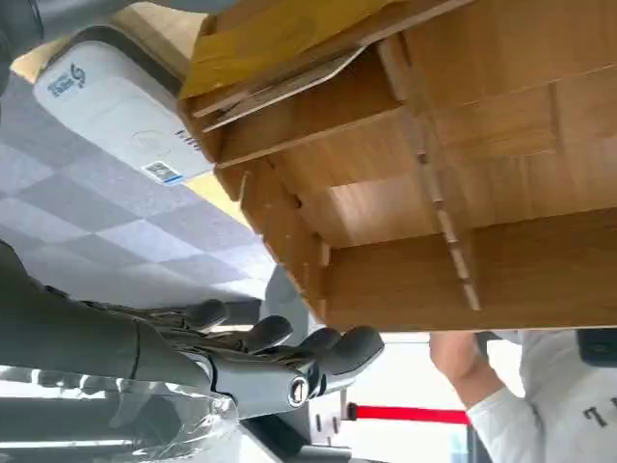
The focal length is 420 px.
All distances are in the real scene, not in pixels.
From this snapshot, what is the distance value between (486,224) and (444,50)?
0.12 m

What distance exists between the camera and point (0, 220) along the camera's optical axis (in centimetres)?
246.1

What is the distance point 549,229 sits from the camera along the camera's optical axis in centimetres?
23.4

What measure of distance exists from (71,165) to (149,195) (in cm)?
37.5

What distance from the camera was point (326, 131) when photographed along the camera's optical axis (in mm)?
183

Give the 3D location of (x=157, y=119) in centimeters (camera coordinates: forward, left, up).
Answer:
(26.0, 9.7, 7.2)

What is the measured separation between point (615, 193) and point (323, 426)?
121.5 centimetres

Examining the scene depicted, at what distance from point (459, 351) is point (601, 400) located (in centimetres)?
21.6

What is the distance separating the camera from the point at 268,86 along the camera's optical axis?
177mm

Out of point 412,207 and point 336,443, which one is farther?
point 336,443

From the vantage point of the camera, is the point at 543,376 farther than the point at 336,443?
No

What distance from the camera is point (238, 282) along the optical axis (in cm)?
313.0

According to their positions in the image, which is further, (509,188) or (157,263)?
(157,263)

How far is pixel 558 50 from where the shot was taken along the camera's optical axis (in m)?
0.16

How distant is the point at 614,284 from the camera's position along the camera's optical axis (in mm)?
209

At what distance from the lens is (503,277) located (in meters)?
0.23

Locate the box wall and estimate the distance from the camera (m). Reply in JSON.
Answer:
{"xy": [479, 280], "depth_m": 0.239}

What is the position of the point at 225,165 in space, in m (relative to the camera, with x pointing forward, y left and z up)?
(0.212, 0.043, 0.034)
